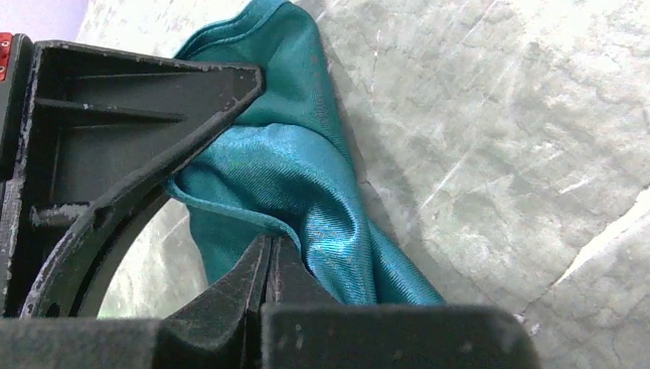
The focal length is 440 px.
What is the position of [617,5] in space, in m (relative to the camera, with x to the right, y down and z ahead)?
(0.062, -0.038, 0.097)

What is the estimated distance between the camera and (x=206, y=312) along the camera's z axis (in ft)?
0.262

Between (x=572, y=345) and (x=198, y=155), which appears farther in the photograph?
(x=198, y=155)

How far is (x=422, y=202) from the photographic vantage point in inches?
4.85

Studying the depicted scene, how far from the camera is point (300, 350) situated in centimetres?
3.2

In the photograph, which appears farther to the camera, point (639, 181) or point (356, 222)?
point (356, 222)

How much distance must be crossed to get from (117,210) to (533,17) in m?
0.132

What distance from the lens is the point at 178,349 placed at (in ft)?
0.119

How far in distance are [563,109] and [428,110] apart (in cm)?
3.5

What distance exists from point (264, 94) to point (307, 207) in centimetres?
4.9

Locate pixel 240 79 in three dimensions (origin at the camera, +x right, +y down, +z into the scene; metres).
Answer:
(-0.031, -0.039, 0.161)

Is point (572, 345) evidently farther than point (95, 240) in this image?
No

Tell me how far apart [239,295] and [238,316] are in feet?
0.037

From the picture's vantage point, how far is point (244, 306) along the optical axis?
0.274 ft

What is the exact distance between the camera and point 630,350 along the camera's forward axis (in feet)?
0.282

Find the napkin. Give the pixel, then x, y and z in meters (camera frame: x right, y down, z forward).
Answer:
(291,172), at (-0.011, -0.004, 0.136)

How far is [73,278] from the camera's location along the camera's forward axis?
0.431 ft

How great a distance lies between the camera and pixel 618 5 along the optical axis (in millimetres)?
97
